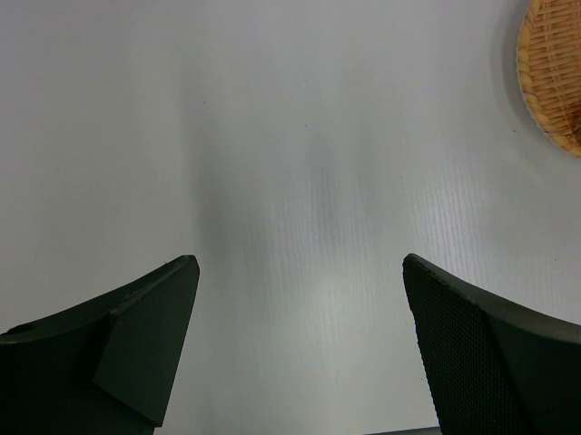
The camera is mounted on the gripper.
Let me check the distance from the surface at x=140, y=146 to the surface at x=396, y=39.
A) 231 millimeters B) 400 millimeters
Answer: A)
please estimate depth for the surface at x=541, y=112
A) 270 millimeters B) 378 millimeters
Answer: A)
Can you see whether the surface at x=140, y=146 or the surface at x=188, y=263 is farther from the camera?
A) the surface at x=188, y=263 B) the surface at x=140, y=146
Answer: B)
